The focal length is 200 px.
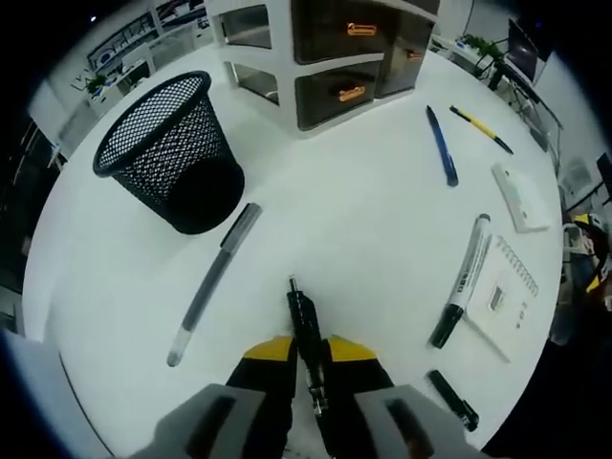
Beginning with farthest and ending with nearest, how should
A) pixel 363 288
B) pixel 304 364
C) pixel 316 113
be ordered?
pixel 316 113 → pixel 363 288 → pixel 304 364

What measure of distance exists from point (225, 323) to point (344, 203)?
12.4 cm

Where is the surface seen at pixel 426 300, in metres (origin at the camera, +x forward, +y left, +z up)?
(0.126, -0.084, -0.041)

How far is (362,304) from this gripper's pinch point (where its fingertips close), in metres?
0.039

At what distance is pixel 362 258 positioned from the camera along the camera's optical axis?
13.6 centimetres

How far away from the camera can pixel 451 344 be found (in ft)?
0.371

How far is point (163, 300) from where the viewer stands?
0.416 feet

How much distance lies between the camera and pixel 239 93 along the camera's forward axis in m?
0.206

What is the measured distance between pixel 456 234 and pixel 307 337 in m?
0.146

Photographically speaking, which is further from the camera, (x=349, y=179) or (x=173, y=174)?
(x=349, y=179)

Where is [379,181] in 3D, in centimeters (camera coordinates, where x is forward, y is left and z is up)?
(15.6, -5.8, 5.2)

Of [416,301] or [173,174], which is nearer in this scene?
[173,174]

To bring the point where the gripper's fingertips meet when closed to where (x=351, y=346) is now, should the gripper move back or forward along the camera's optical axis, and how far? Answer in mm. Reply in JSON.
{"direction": "back", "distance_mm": 33}

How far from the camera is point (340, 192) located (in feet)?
0.502

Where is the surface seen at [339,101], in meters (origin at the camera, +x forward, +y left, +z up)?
(0.153, -0.028, 0.132)

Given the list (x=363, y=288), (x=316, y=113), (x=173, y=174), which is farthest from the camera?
(x=316, y=113)

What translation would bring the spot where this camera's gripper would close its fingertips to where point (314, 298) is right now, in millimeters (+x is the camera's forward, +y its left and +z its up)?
(4, -5, 15)

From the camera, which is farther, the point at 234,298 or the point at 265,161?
the point at 265,161

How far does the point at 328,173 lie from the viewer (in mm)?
159

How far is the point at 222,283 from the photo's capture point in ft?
0.433

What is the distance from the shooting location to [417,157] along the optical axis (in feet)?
0.547

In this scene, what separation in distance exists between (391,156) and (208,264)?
0.599 ft

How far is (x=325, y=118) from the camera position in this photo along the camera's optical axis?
0.162 metres

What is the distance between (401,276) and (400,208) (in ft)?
0.178

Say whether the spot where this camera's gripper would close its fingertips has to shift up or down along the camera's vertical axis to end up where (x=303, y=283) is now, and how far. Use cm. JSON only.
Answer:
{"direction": "up", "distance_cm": 2.4}

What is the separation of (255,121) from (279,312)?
0.622ft

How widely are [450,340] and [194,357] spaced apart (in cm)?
19.4
